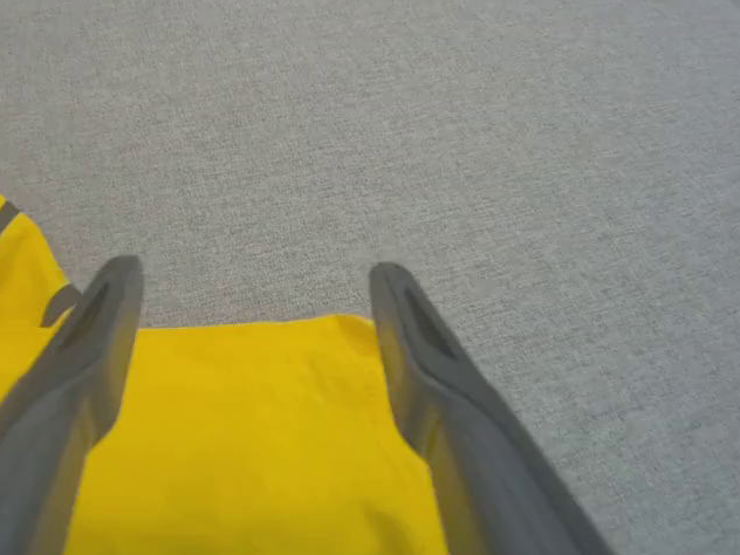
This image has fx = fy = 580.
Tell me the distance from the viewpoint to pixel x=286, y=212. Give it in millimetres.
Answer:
214 mm
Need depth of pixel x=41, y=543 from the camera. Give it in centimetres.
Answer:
6.1 cm
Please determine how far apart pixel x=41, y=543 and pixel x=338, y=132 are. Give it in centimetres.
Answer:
20.2 cm
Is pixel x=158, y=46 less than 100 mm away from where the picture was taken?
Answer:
No
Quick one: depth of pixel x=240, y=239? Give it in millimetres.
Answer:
204 mm
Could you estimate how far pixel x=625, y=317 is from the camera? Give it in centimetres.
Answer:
23.0 cm
